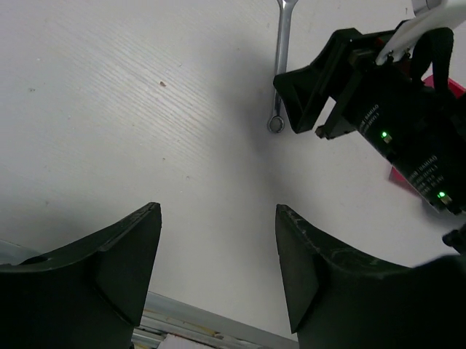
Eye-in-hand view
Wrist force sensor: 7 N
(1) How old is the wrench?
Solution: Can't tell from the photo.
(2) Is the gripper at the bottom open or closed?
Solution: The gripper is open, with its two fingers apart.
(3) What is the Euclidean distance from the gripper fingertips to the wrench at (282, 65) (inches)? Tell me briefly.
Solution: approx 10.7 inches
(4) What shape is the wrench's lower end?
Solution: A round ring.
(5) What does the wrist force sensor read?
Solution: 7 N
